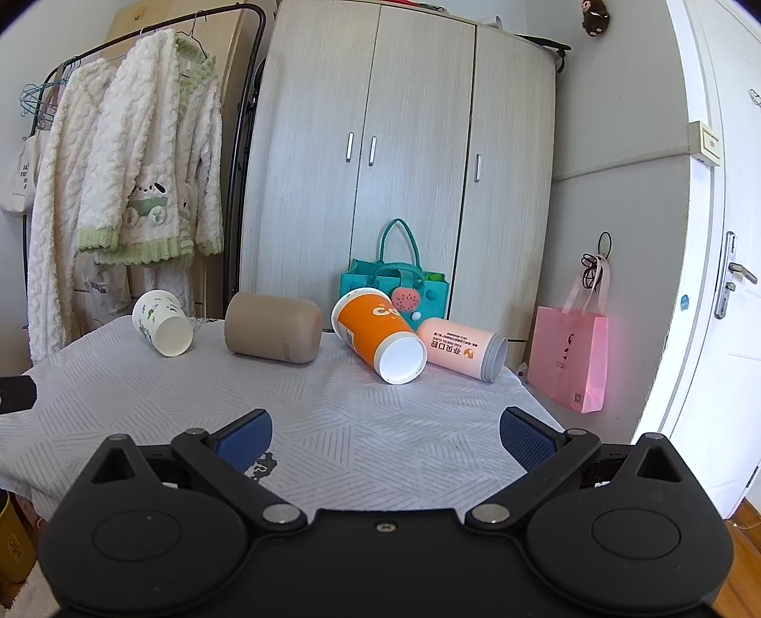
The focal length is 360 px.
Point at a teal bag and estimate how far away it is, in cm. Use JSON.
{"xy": [418, 293], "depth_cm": 94.9}
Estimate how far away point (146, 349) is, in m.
0.375
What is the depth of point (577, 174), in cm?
100.5
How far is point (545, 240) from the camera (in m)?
1.225
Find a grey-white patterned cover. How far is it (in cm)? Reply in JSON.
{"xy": [357, 443], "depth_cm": 27.6}
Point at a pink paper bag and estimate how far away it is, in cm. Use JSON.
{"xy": [569, 348], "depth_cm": 92.1}
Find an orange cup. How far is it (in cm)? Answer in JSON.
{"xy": [365, 318], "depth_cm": 42.5}
